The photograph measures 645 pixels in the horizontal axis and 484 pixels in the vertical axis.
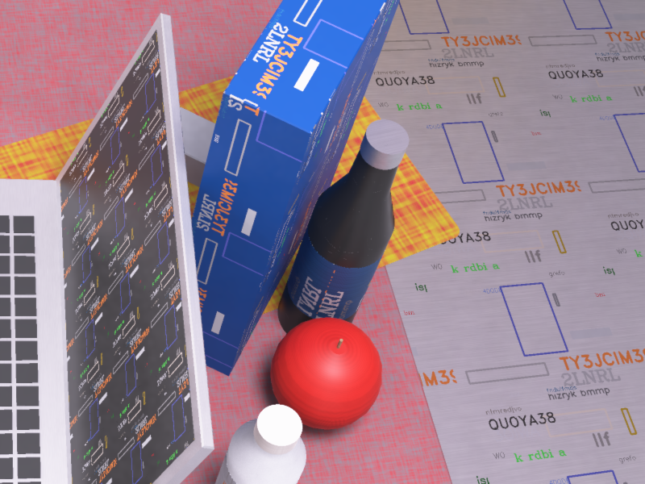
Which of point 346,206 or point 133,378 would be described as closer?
point 133,378

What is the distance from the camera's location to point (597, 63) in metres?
2.701

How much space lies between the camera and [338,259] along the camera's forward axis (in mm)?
1024

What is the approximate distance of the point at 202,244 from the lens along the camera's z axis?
0.977 m

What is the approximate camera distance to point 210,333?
105.5cm

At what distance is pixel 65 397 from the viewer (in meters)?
1.034

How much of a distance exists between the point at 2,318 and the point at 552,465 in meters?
1.289

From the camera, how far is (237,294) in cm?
100.5

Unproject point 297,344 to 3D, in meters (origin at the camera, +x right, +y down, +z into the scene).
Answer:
(-0.019, 0.075, 1.040)

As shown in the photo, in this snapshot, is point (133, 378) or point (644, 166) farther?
point (644, 166)

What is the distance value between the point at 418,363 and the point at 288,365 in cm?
120.4

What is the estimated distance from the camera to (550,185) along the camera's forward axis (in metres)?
2.497

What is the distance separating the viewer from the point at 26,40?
1.237m

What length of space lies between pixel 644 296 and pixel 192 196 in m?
1.391

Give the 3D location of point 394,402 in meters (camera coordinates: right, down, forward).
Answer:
(0.056, 0.126, 1.110)

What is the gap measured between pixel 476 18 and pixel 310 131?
74.89 inches

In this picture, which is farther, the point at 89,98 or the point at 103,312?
the point at 89,98
